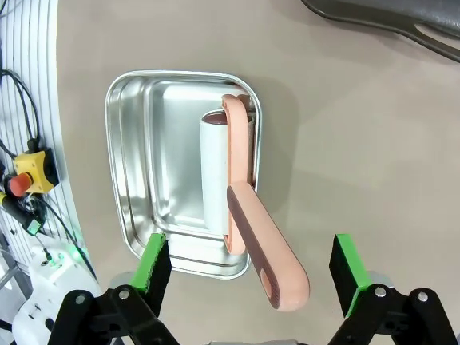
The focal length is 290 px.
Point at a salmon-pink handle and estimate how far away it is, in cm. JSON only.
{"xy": [260, 243], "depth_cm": 14.7}
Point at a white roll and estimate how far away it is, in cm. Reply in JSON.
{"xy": [214, 172], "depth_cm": 22.9}
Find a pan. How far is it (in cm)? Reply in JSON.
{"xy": [136, 172], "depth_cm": 26.7}
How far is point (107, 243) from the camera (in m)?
0.345
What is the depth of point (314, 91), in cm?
24.0
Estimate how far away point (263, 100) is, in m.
0.249
